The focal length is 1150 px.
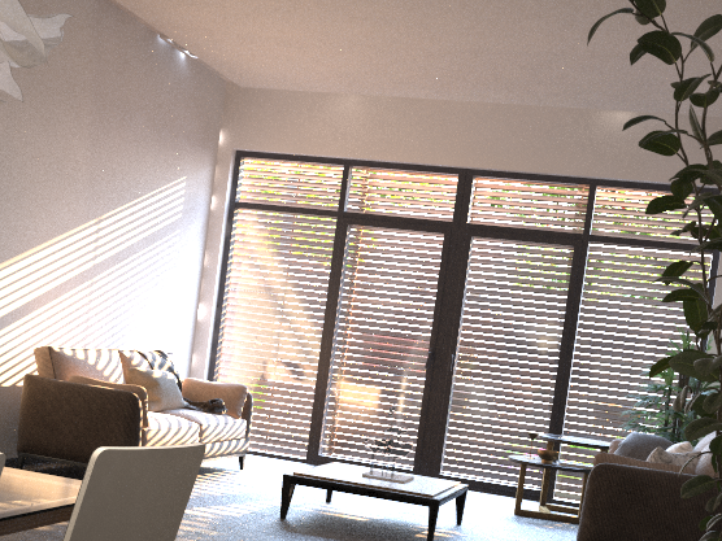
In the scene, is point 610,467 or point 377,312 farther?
point 377,312

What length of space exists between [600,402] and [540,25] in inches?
151

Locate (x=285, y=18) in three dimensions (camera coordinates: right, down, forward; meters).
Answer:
(-0.54, -1.77, 8.38)

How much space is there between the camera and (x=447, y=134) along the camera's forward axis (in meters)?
10.7

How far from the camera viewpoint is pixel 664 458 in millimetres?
6946

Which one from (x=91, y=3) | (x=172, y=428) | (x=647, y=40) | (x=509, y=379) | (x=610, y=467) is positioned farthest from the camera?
(x=509, y=379)

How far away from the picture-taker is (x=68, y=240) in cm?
866

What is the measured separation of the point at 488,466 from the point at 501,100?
325 cm

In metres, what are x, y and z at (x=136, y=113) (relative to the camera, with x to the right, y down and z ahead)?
(-1.84, -1.28, 9.56)

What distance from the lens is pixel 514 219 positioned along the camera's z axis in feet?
34.9

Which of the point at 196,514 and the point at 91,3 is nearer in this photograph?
the point at 196,514

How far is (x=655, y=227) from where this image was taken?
10.3 meters

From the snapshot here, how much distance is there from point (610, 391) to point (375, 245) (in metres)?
2.55

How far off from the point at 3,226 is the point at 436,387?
4411 millimetres

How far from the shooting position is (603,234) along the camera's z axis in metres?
10.4

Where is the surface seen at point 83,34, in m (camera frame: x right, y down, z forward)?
(-2.05, -1.73, 8.63)

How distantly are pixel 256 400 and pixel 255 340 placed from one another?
0.58 metres

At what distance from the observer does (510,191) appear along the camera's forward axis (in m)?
10.7

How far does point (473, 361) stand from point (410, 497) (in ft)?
11.6

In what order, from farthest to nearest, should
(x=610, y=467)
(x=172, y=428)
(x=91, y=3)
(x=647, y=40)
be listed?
(x=91, y=3)
(x=172, y=428)
(x=610, y=467)
(x=647, y=40)

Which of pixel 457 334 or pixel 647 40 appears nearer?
pixel 647 40

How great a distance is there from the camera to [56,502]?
9.17 feet

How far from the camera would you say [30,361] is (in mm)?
8272
